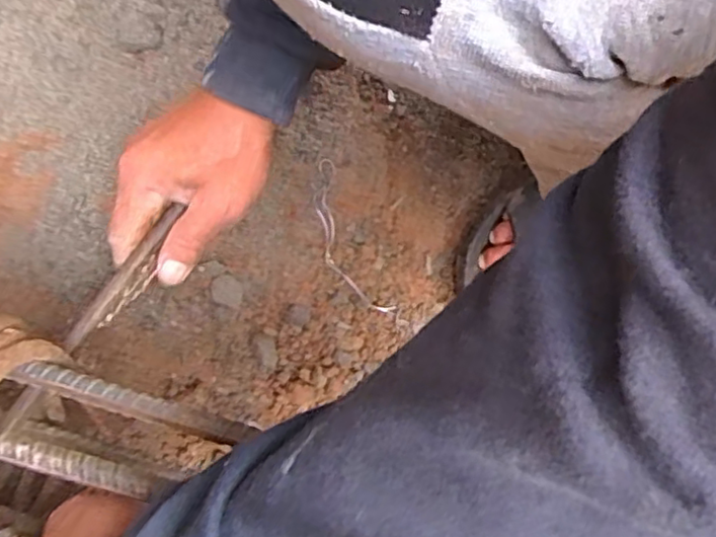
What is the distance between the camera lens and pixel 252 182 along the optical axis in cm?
39.9

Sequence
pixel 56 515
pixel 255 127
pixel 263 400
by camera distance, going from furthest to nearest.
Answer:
1. pixel 263 400
2. pixel 255 127
3. pixel 56 515

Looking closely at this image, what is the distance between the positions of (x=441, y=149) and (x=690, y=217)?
43.8 cm

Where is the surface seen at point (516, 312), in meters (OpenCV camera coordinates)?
(0.029, 0.008, 0.118)

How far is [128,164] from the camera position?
0.39 meters

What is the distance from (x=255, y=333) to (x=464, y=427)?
15.99 inches

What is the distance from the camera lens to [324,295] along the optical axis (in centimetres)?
50.5

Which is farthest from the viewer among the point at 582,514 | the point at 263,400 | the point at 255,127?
the point at 263,400

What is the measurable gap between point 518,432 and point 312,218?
42.0cm

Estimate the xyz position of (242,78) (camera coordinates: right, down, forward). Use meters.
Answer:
(-0.067, -0.110, 0.387)

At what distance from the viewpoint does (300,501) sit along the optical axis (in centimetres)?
15.1

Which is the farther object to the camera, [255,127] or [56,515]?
[255,127]

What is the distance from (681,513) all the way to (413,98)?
46.4cm

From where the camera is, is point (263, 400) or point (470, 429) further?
point (263, 400)

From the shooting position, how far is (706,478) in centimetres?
7.7

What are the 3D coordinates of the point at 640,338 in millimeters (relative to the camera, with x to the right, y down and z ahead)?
(38, 10, 88)

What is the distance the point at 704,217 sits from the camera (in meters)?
0.08

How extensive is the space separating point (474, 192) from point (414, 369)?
15.28 inches

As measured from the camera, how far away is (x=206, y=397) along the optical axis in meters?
0.50

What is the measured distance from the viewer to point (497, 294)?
0.13m

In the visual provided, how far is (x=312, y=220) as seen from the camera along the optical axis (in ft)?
1.68

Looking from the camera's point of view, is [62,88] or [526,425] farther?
[62,88]
